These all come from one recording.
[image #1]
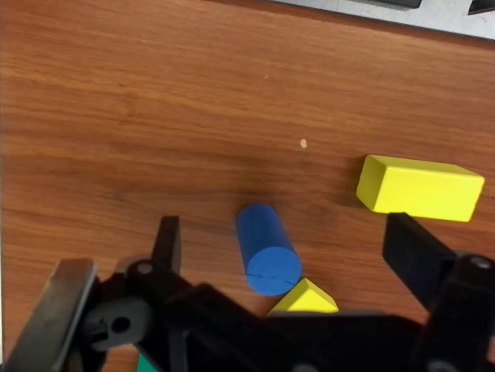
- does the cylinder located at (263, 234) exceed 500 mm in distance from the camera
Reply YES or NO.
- NO.
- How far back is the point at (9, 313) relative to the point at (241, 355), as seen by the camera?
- 190 mm.
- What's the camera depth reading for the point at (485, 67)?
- 242 mm.
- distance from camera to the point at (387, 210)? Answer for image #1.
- 231 mm.
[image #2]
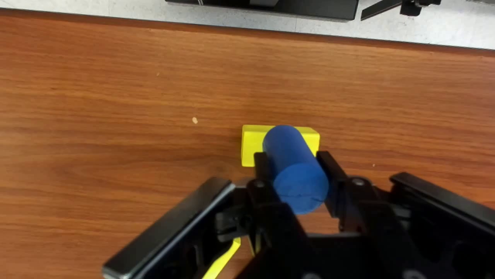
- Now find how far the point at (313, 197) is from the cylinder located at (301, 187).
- 9 mm.
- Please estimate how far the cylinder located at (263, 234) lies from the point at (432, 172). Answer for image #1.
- 105 mm.
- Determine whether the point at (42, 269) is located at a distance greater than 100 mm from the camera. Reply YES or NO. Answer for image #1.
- YES.
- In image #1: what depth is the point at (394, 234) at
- 159 mm.
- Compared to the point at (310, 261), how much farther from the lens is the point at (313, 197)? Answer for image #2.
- 73 mm.
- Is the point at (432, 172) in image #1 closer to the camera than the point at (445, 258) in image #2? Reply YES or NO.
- NO.
